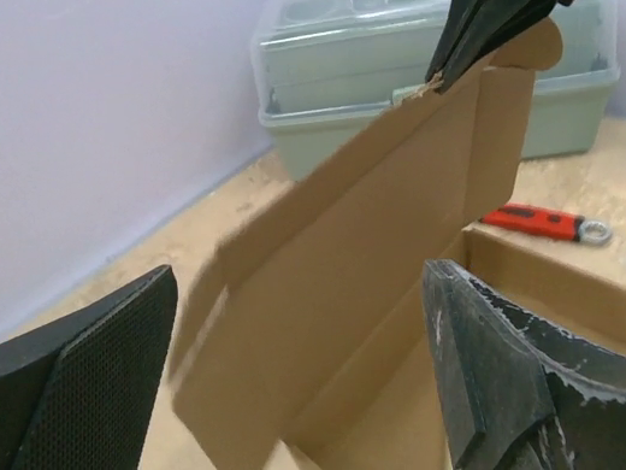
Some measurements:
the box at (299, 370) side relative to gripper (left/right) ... left
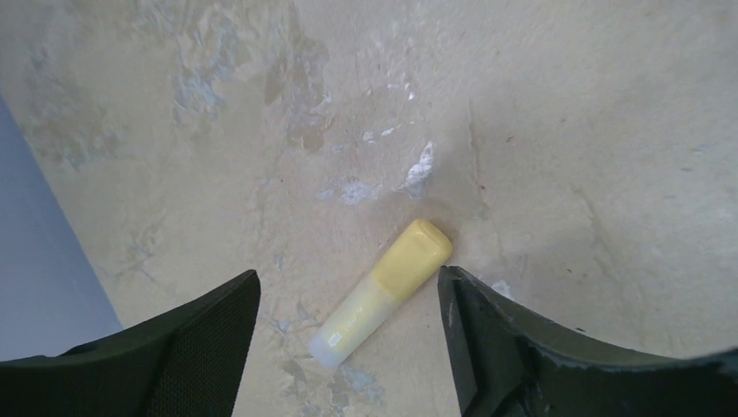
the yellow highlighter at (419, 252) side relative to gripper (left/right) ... right
